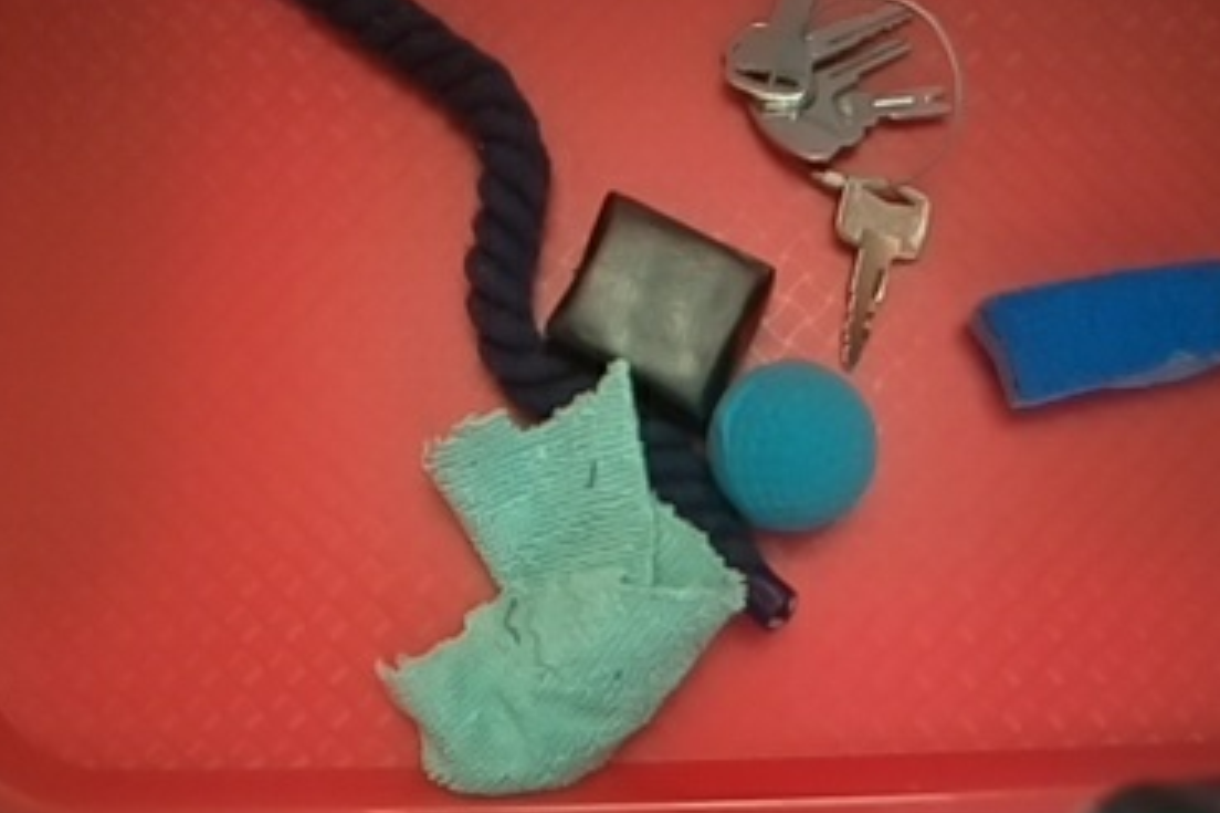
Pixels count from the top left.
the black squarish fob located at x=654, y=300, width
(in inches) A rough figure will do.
2 inches

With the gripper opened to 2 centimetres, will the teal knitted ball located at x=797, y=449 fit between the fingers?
Nope

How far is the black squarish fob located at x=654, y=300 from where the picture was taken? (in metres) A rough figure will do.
0.27 metres

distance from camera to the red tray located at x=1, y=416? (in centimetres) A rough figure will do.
28 centimetres

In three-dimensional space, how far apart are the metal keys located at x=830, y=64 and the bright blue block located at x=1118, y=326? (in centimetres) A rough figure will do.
11 centimetres

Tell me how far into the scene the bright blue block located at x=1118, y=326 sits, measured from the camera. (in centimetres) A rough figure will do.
28 centimetres

